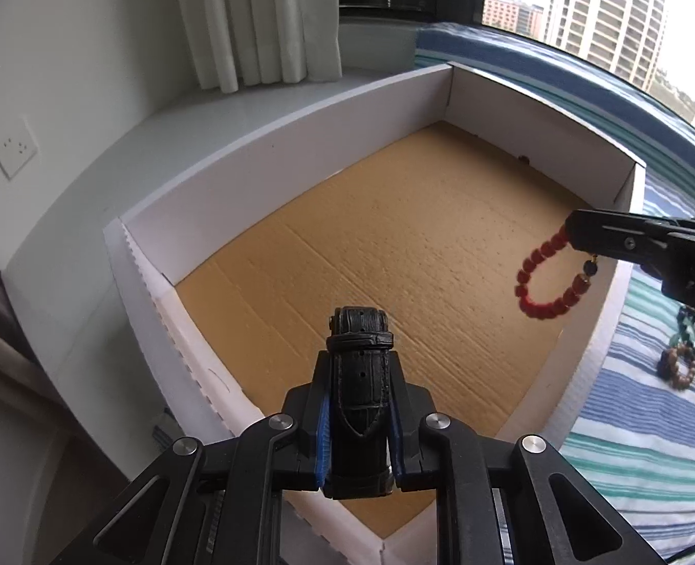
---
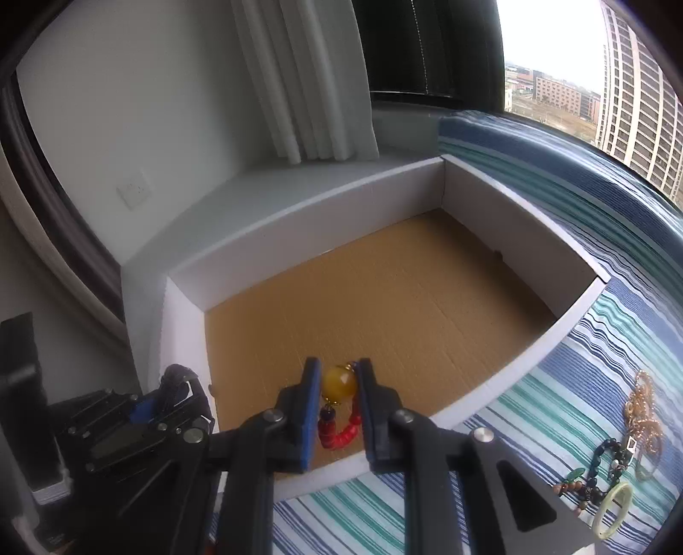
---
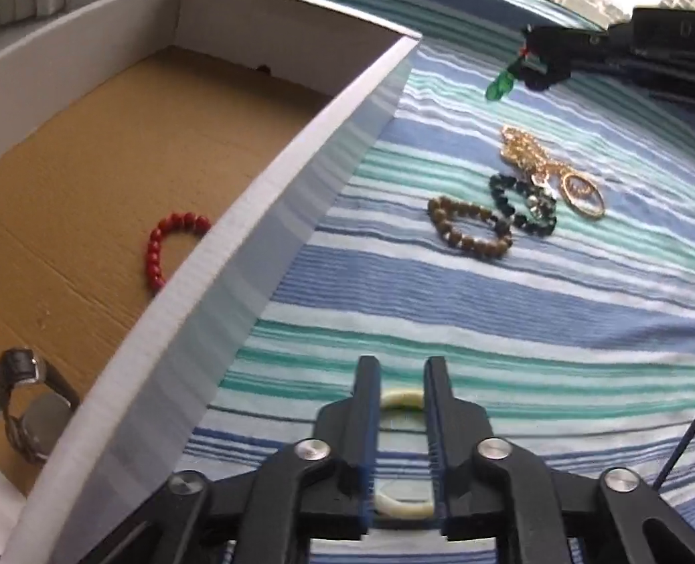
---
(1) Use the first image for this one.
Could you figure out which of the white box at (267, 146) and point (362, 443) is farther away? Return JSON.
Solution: {"answer": "white box at (267, 146)"}
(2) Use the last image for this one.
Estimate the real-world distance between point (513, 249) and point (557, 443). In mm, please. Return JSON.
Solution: {"answer_mm": 184}
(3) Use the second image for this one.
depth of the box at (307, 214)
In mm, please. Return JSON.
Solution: {"answer_mm": 330}
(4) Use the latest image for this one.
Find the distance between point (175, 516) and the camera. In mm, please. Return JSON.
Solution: {"answer_mm": 61}
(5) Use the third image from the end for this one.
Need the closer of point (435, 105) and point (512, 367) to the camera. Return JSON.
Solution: {"answer": "point (512, 367)"}
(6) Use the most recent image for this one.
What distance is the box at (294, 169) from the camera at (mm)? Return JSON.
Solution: {"answer_mm": 200}
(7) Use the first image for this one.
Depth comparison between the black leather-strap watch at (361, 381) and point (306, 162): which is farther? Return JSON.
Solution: {"answer": "point (306, 162)"}
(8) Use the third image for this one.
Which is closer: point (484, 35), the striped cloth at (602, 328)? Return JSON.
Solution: {"answer": "striped cloth at (602, 328)"}
